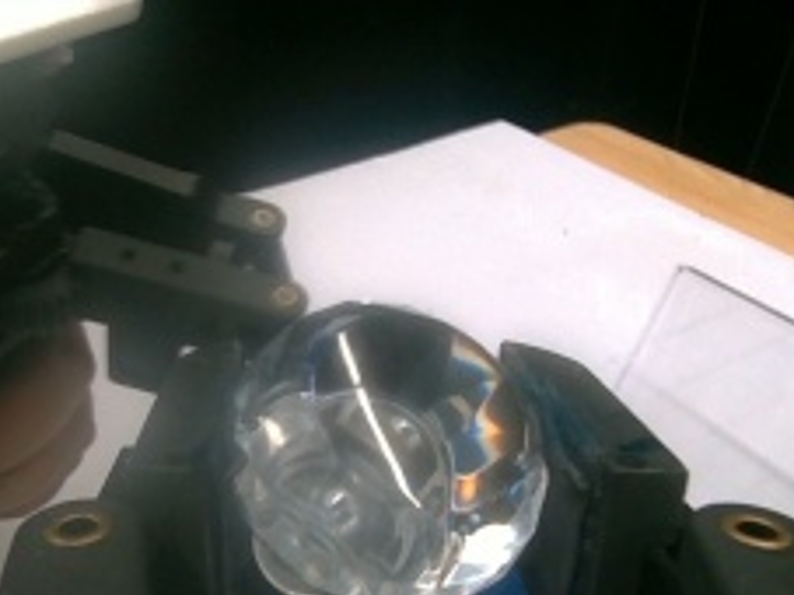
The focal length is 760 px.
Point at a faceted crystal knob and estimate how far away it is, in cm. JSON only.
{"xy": [390, 481], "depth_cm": 8.5}
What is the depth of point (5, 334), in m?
0.155
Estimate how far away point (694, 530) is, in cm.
7.0
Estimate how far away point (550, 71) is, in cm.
123.8
